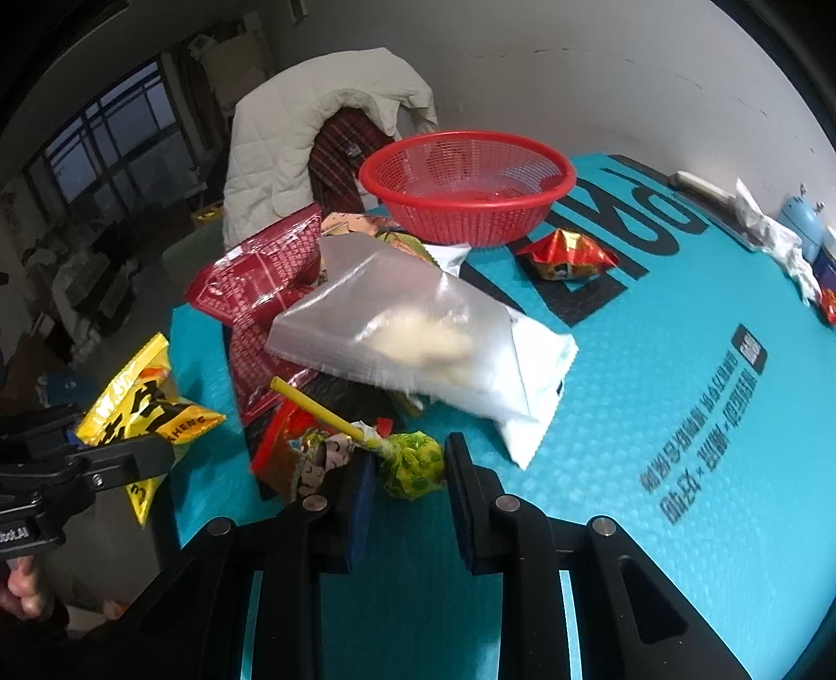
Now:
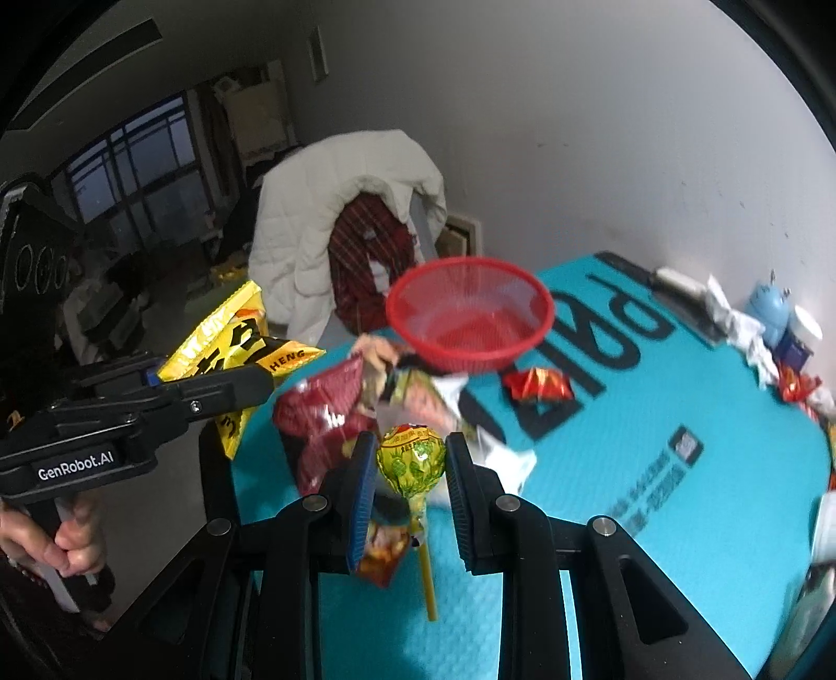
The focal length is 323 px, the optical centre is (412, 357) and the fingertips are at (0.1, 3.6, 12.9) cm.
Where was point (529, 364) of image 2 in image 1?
[550, 232]
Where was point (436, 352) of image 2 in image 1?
[425, 208]
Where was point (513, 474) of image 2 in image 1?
[549, 368]
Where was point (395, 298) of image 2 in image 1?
[373, 169]
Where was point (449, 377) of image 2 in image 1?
[445, 247]
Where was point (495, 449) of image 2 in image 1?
[520, 322]
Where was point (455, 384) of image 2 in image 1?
[453, 254]
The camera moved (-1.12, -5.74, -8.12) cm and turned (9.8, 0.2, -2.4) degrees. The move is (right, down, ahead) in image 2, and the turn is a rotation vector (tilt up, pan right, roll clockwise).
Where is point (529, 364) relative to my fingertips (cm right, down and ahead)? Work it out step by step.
In image 1: (550, 232)
Lens distortion: too large to triangulate
Depth by eye ≈ 33.2 cm
Right of the camera ≈ 12.7 cm
Down from the camera ≈ 0.7 cm
Offset = (right, down, depth) − fingertips = (12.7, 0.7, 33.2) − (0.1, 3.6, 12.9) = (12.6, -2.9, 20.3) cm
Would the fingertips close on that exact spot? no
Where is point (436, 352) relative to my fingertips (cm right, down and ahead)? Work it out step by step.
In image 1: (425, 208)
Lens distortion: too large to triangulate
Depth by eye ≈ 28.5 cm
Right of the camera = (x − centre x) × depth / focal length = (436 − 412) × 28.5 / 323 = 2.1 cm
Down from the camera = (y − centre y) × depth / focal length = (352 − 357) × 28.5 / 323 = -0.4 cm
Offset = (right, down, depth) − fingertips = (2.1, -0.4, 28.5) − (0.1, 3.6, 12.9) = (2.0, -4.0, 15.6) cm
Would the fingertips close on that exact spot? no
